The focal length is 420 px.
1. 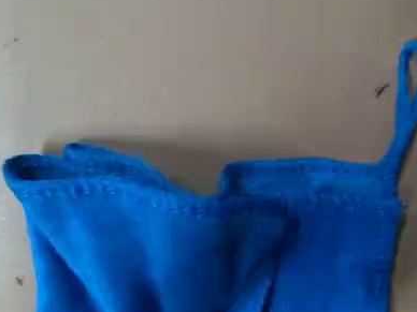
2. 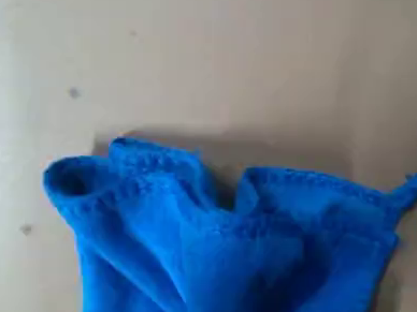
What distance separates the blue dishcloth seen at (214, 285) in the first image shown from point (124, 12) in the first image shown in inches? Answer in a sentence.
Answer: The straight-line distance between the blue dishcloth seen at (214, 285) in the first image shown and point (124, 12) in the first image shown is 4.0 inches.
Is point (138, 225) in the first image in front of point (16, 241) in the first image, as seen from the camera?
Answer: Yep
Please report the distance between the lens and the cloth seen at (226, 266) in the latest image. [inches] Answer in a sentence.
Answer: The cloth seen at (226, 266) in the latest image has a depth from the camera of 4.7 inches.
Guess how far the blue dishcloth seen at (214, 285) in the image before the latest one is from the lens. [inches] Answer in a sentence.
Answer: From the lens, the blue dishcloth seen at (214, 285) in the image before the latest one is about 5.7 inches away.
